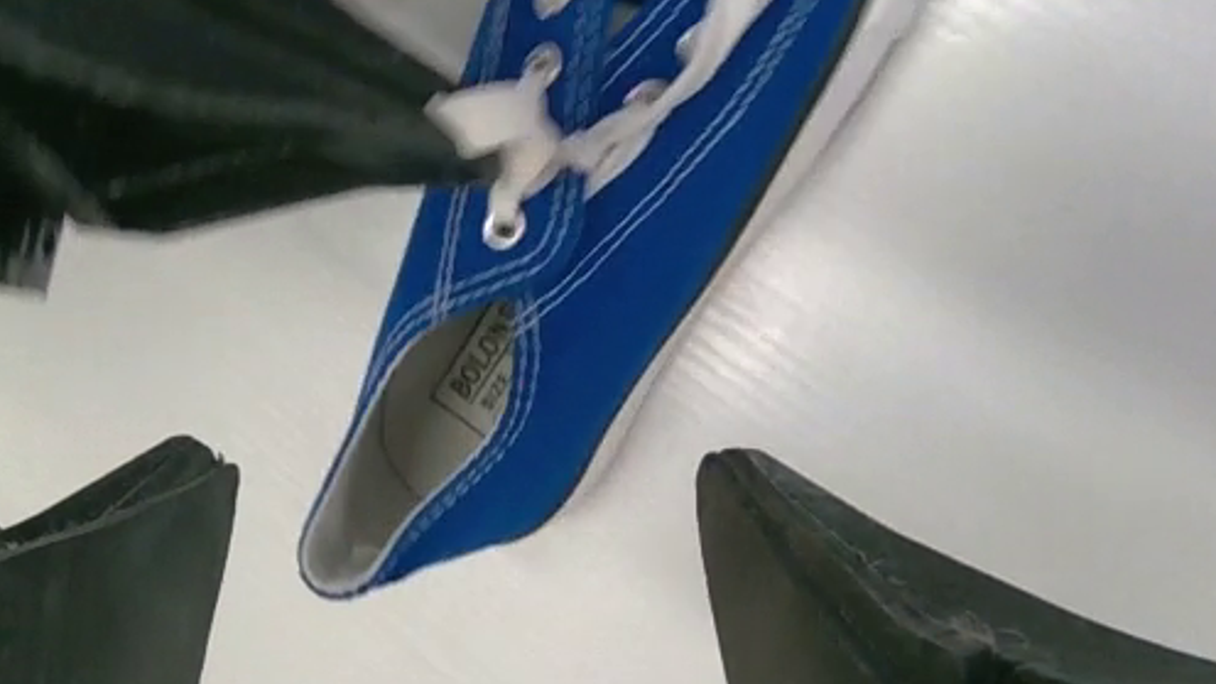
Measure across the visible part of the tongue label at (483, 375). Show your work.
Actual size: about 2.5 cm
Opposite edges: (458, 418), (513, 326)
Apparent size = sqrt((513 - 458)^2 + (418 - 326)^2) = 107 px
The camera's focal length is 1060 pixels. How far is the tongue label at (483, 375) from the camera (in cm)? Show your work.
Depth = focal length * actual size / apparent size = 1060 * 2.5 / 107 = 24.8 cm
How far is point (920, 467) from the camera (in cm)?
26.4
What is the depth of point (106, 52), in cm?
16.2
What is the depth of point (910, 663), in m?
0.07
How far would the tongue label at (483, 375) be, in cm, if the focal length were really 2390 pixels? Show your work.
Depth = focal length * actual size / apparent size = 2390 * 2.5 / 107 = 55.8 cm
